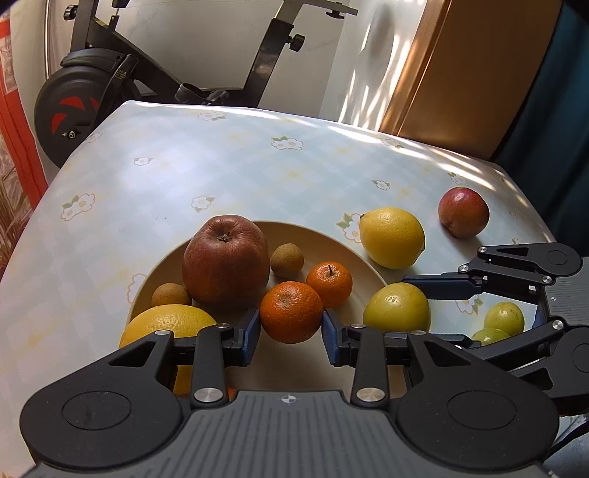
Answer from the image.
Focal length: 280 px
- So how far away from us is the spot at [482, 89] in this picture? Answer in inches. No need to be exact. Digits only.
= 16
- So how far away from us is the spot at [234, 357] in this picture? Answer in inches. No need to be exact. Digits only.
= 4
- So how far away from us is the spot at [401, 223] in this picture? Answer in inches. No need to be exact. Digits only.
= 9
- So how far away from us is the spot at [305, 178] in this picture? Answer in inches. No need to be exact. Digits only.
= 13
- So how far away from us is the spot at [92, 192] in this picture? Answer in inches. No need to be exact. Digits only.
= 10
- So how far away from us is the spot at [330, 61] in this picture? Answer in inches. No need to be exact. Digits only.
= 34
